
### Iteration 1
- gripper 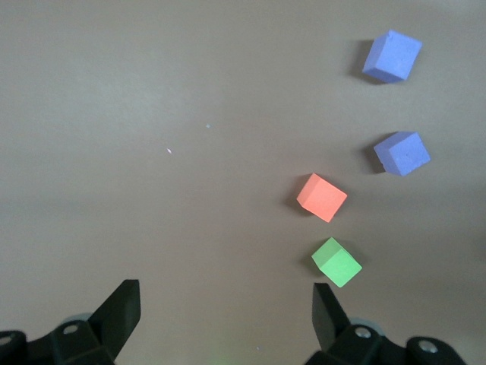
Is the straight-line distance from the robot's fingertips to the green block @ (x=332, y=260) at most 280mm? no

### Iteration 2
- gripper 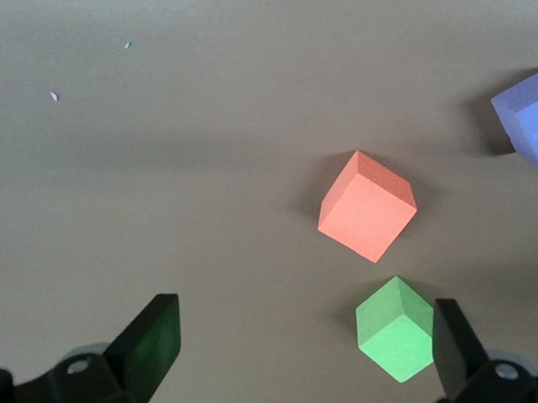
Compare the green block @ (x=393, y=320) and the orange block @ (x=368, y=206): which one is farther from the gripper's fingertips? green block
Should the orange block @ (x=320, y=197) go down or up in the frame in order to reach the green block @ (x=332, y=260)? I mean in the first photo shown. down
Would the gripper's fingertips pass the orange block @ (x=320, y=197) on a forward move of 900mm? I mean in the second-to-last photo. yes
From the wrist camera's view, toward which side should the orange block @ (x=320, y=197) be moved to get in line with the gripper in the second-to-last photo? left
